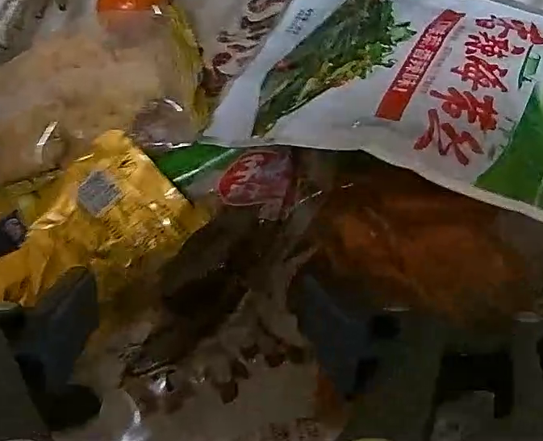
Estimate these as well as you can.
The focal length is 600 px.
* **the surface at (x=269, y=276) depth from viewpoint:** 18 centimetres
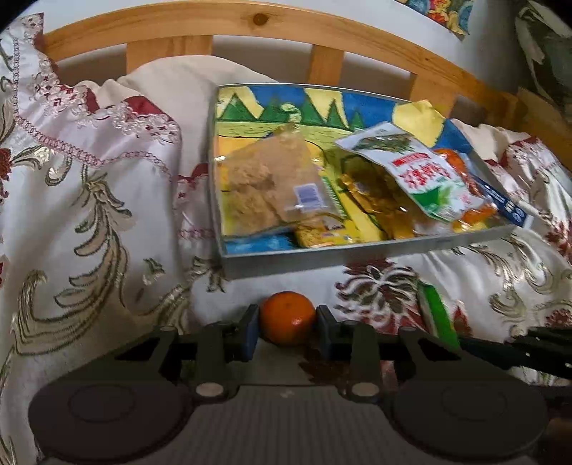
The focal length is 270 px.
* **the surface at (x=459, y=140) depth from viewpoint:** 31 centimetres
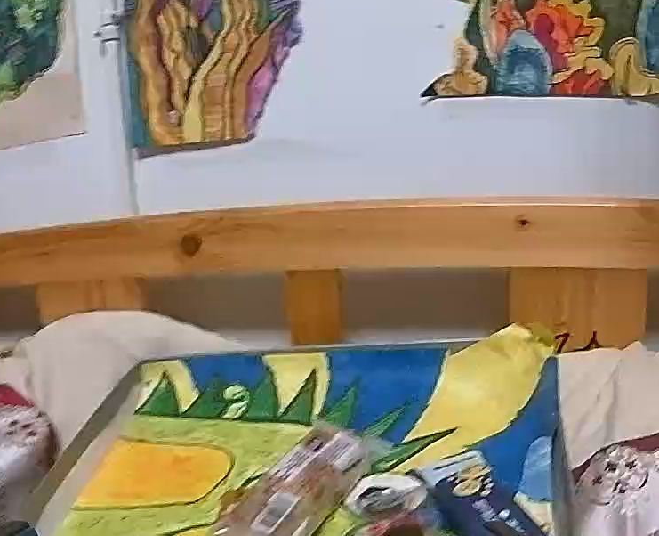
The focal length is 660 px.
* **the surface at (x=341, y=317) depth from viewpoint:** 56 centimetres
